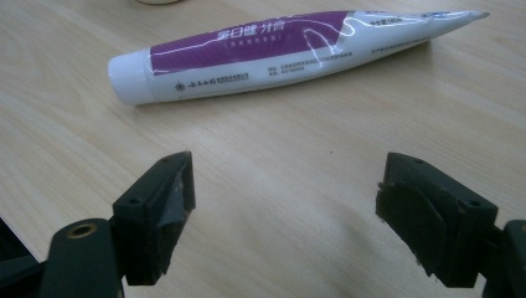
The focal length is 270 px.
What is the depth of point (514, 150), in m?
0.13
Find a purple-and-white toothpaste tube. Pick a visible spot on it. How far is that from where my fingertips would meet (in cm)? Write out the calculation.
Where the fingertips would meet: pixel (283, 164), depth ≈ 11.2 cm
Purple-and-white toothpaste tube: pixel (279, 52), depth ≈ 14.5 cm
Ahead = object depth - fingertip depth = 14.5 - 11.2 = 3.3 cm
Right of the fingertips ≈ 0.0 cm
Down from the fingertips ≈ -5.8 cm
Distance = √(ahead² + right² + down²) = √(3.3² + 0.0² + (-5.8)²) = 6.7 cm
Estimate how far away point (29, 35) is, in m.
0.20
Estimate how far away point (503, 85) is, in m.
0.15
